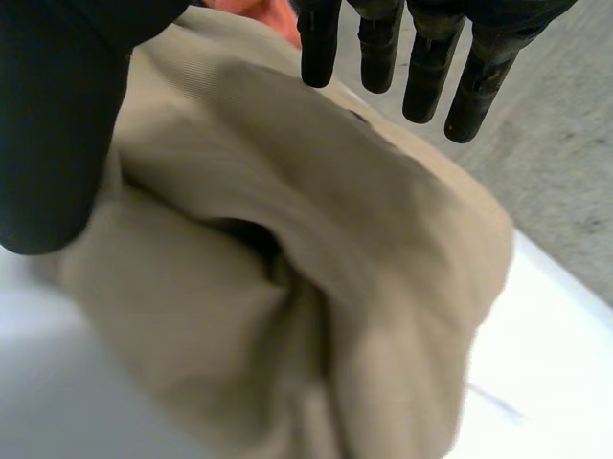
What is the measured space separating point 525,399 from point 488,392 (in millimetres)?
32

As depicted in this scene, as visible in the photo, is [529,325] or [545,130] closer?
[529,325]

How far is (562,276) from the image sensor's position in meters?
0.511

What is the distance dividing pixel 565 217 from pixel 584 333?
0.289 metres

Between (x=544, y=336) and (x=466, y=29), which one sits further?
(x=466, y=29)

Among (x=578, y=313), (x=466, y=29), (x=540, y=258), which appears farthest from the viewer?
(x=466, y=29)

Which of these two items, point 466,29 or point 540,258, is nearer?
point 540,258

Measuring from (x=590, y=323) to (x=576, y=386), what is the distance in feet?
0.637

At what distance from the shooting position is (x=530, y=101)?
23.36 inches

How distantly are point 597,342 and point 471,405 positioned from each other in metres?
0.271

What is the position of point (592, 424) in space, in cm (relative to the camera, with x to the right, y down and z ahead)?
(16.3, 11.1, 21.1)

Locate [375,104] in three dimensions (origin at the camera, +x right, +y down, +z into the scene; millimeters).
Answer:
(147, -246, 760)

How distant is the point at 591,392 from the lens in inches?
9.59

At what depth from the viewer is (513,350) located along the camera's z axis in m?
0.228

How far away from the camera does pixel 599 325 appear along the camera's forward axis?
40.4 cm

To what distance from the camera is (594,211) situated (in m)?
0.549

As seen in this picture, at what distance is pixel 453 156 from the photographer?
0.671 meters

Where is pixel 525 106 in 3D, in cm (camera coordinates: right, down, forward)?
(35.5, -19.2, 59.8)

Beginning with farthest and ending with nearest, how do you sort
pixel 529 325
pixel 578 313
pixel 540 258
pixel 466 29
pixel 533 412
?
pixel 466 29 → pixel 540 258 → pixel 578 313 → pixel 529 325 → pixel 533 412

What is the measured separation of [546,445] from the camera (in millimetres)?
169

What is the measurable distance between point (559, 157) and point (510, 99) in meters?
0.121

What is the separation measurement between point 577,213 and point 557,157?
0.297ft

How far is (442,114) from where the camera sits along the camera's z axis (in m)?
0.680
